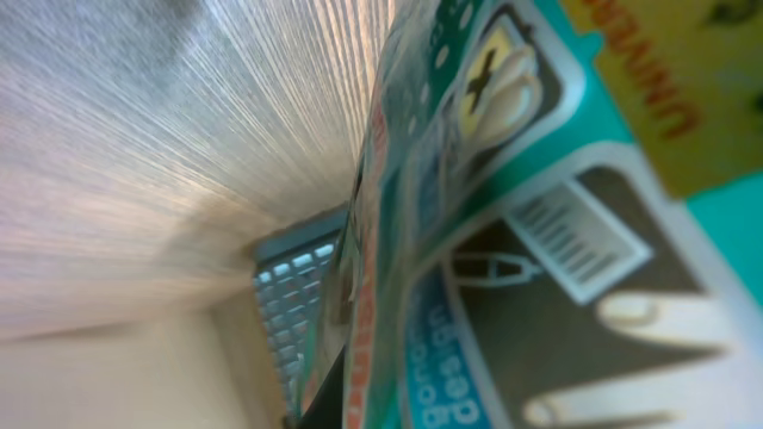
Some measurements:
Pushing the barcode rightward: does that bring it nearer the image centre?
no
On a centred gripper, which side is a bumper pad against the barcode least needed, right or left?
left
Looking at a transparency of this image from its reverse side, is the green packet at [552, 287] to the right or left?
left
